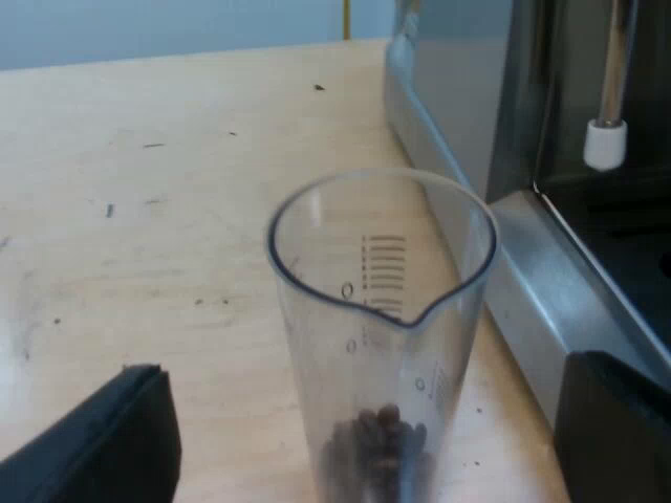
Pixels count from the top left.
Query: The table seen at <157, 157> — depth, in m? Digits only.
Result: 0.386
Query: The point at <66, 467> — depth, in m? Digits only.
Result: 0.081
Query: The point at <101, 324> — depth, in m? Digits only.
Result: 0.280
